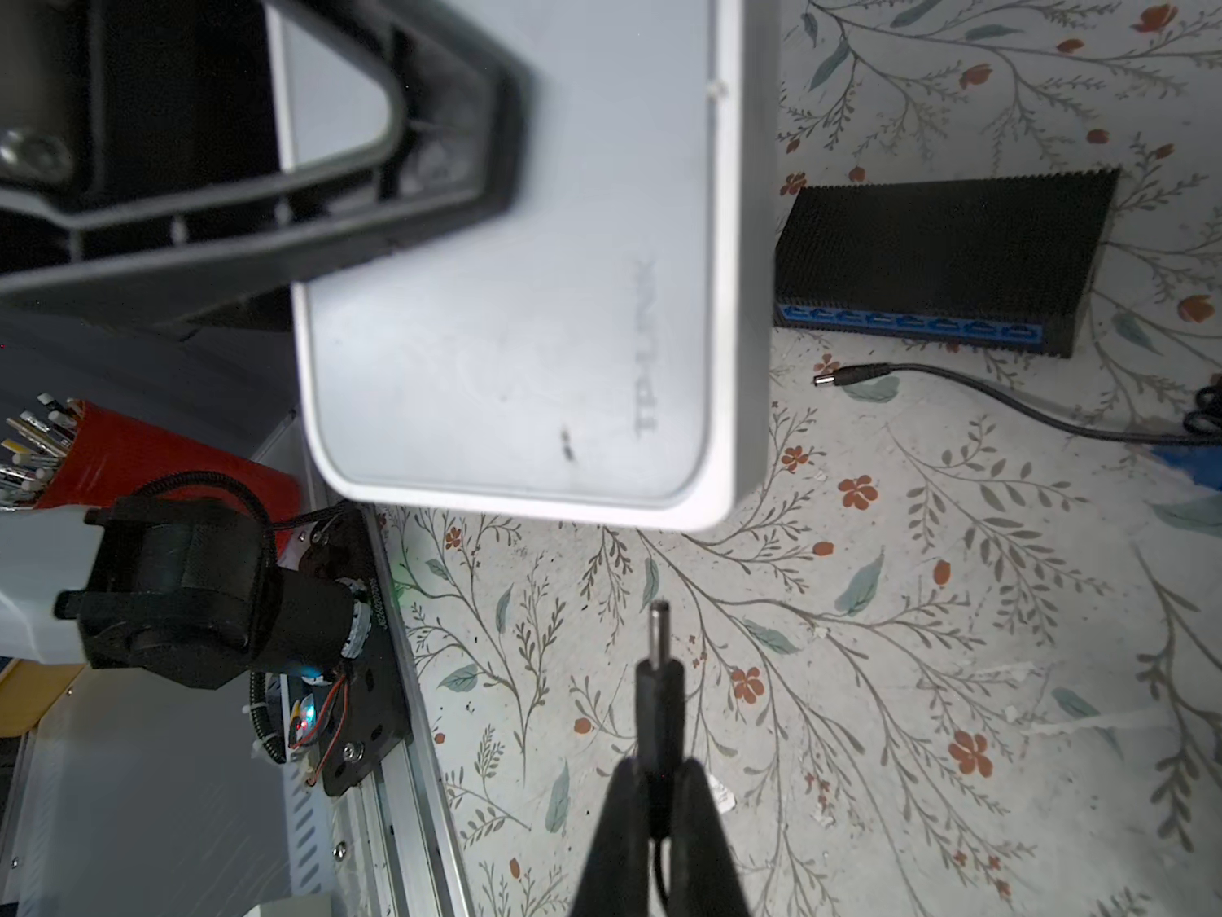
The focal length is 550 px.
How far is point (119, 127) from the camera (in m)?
0.079
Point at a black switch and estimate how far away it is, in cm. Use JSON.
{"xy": [948, 238], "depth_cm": 24.6}
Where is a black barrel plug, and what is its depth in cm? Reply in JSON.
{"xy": [659, 677], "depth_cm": 9.2}
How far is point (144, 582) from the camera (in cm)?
27.7
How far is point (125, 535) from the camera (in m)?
0.284
